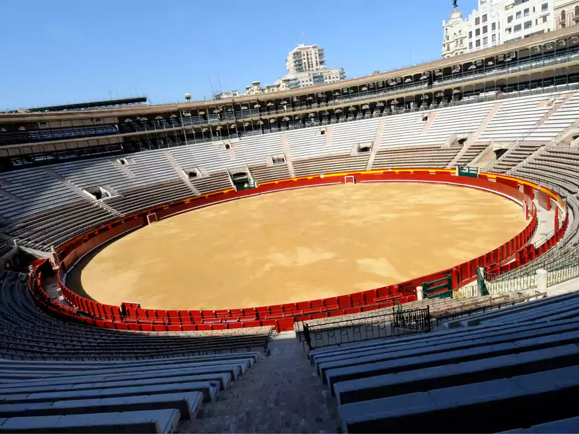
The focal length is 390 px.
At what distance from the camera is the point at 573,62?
37.4m

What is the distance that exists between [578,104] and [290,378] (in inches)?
1518

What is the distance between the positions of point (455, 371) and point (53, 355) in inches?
476

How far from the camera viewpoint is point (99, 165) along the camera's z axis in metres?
43.1

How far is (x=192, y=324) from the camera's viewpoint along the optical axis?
15764mm

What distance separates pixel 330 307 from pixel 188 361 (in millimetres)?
7436

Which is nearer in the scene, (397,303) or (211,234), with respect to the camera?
(397,303)

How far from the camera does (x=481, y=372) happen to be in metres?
4.07

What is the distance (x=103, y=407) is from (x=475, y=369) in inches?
165

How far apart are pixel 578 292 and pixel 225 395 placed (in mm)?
10362

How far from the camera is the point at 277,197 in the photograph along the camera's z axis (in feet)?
134

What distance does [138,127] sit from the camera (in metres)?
50.2

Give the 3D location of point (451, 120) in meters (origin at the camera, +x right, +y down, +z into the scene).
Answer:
(18.12, -10.83, 44.61)

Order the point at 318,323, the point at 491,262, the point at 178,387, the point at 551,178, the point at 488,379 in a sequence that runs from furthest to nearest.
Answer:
the point at 551,178
the point at 491,262
the point at 318,323
the point at 178,387
the point at 488,379

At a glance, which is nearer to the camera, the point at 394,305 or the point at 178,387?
the point at 178,387

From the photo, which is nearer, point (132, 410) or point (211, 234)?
point (132, 410)

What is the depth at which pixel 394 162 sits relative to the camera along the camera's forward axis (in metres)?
43.3

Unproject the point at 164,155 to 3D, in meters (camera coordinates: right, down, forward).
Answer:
(-15.87, -7.80, 48.88)

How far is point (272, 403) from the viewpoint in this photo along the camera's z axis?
19.8 feet

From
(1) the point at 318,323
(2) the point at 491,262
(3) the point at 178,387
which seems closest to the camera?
(3) the point at 178,387

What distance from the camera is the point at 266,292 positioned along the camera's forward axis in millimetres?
18629

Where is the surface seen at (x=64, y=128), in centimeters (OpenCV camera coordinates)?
(-2555, -1001, 4342)

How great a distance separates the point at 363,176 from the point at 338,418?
1563 inches
